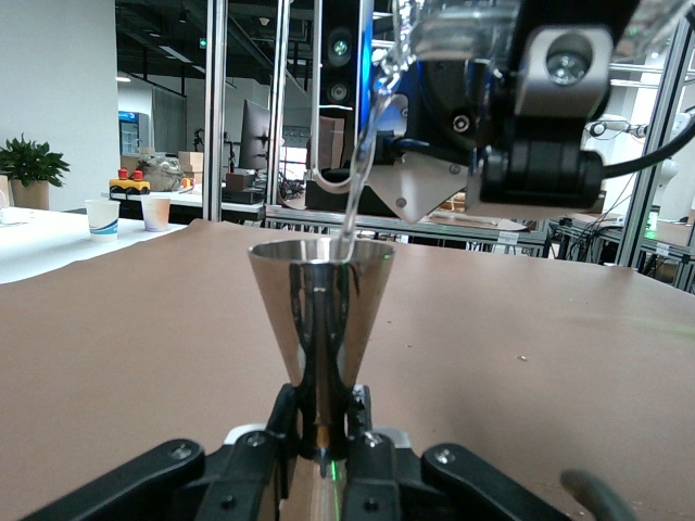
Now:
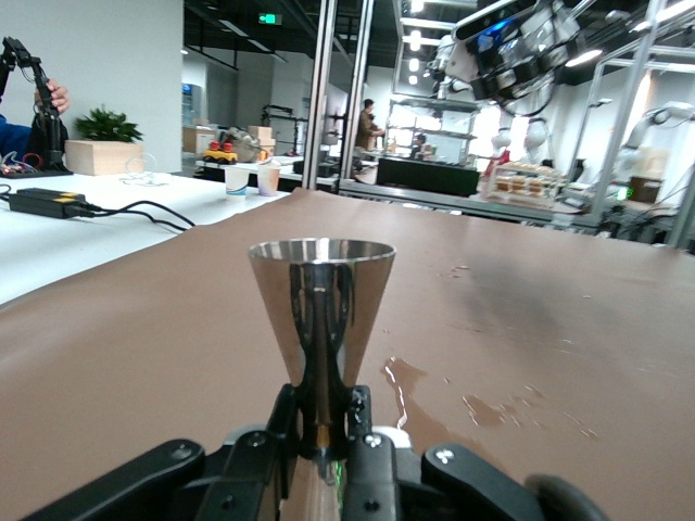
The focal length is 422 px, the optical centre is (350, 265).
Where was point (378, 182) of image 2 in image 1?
[308, 207]
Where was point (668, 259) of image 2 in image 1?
[620, 280]
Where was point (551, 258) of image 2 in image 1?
[483, 295]
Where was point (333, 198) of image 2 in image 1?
[242, 229]
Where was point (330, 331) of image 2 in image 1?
moved
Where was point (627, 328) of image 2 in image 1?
[573, 416]
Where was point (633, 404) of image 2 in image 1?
out of view
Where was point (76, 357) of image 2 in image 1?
out of view
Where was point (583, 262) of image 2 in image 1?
[523, 296]
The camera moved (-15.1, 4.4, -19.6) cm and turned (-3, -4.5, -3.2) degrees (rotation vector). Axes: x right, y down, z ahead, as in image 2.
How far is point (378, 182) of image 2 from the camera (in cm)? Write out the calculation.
Match in image 1: (308, 207)
Lens distortion: small
Corrected for the turn = (308, 207) rotated by (3, 4.5, 3.2) degrees = (345, 183)
Parallax in x = 345 − 378 = -33 px
Pixels from centre = 345 − 350 = -5 px
Depth = (focal length × move right − pixels from centre × move ahead) / parallax = (422 × (-15.1) − (-5) × (-19.6)) / (-33) = (-6372.2 − 98) / (-33) = -6470.2 / (-33) = 196.1 cm
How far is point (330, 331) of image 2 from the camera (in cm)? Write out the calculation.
Match in image 1: it moved, so can't triangulate
Estimated depth ≈ 12.0 cm
